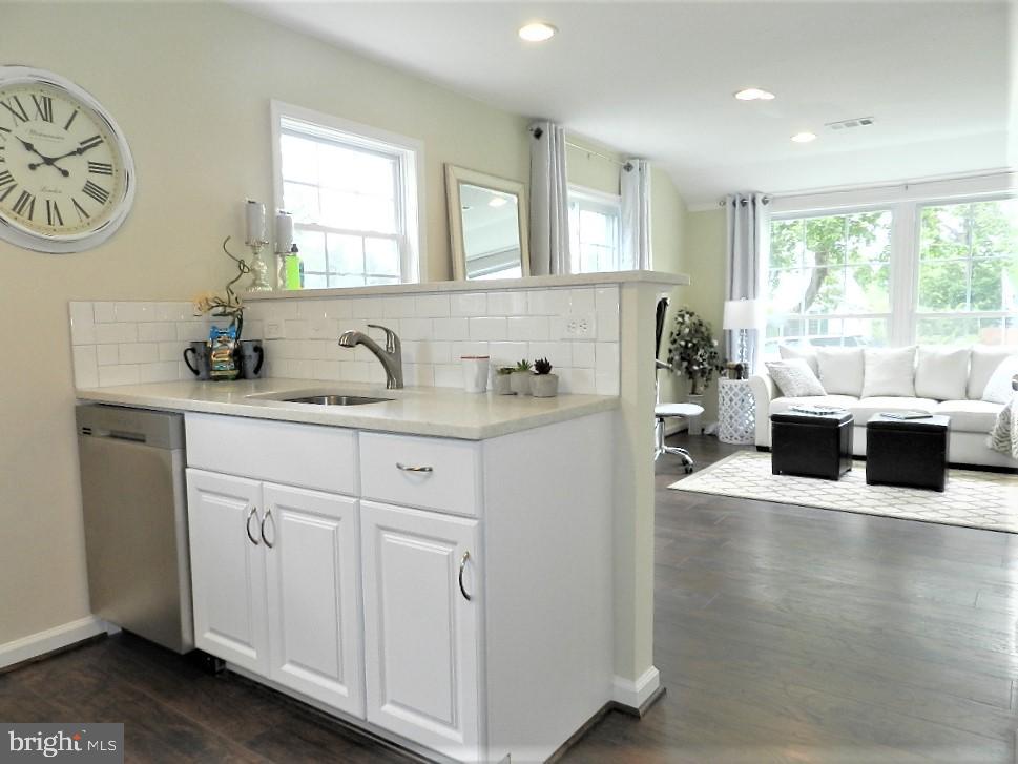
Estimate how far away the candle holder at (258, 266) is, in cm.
282.5
